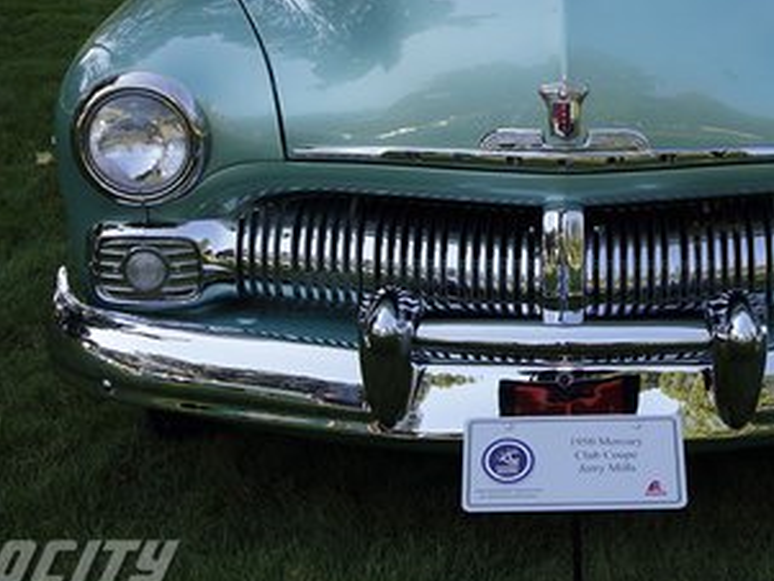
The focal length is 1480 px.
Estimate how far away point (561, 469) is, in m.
2.404
